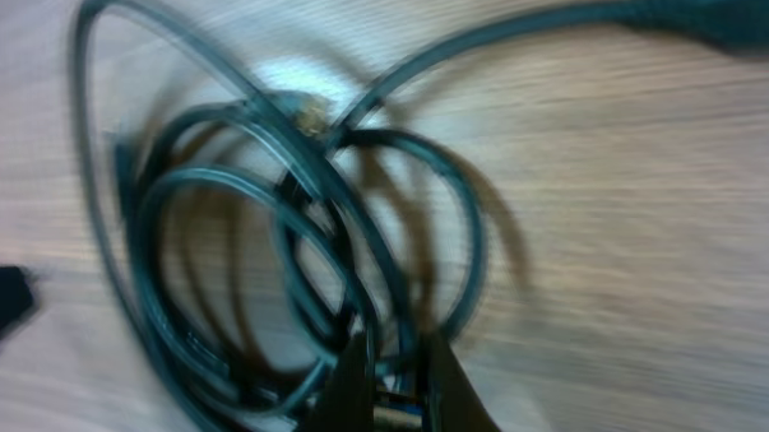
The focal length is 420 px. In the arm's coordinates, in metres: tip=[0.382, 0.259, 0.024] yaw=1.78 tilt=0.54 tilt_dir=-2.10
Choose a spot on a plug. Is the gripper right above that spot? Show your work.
Plug: at (745, 12)
Where the gripper would land: (445, 310)
Offset right in the picture ≈ 0.066 m
Offset up in the picture ≈ 0.077 m
Picture right, in the arm's axes = (cos(yaw), sin(yaw)) = (cos(1.78), sin(1.78)) = (-0.208, 0.978)
Picture up, in the arm's axes = (-sin(yaw), cos(yaw)) = (-0.978, -0.208)
Move = offset right × picture right + offset up × picture up = 0.066 × (-0.208, 0.978) + 0.077 × (-0.978, -0.208) = (-0.089, 0.049) m
Goal = tip + move = (0.382, 0.259) + (-0.089, 0.049) = (0.293, 0.308) m
Length of the move = √((-0.089)² + 0.049²) = 0.102 m
Lined up (within 0.02 m)? 0.102 ≥ 0.02, so no
